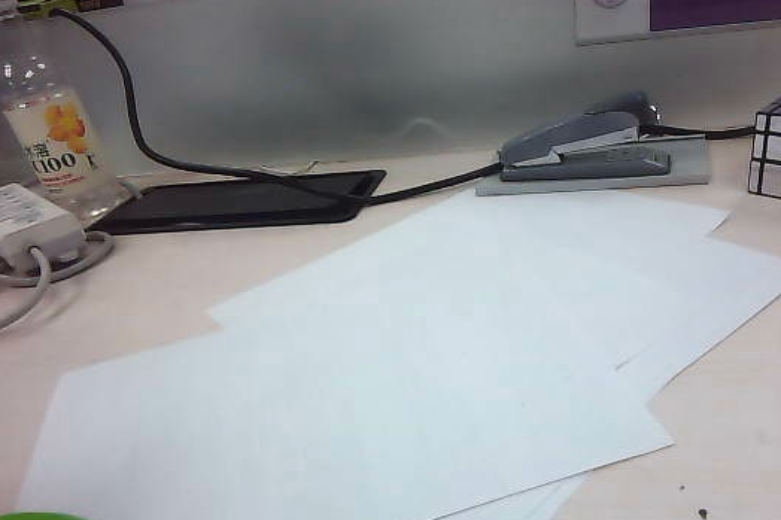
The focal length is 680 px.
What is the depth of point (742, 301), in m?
0.376
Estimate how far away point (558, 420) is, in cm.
31.9
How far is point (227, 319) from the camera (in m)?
0.451
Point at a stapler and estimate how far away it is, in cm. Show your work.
Location: (593, 149)
Edge pixels: (588, 106), (593, 188)
Apparent size = √((593 - 588)² + (188 - 106)²) = 82 px
Physical size ≈ 6.4 cm
Depth = focal length × physical size / apparent size = 680 × 6.4 / 82 = 53.1 cm
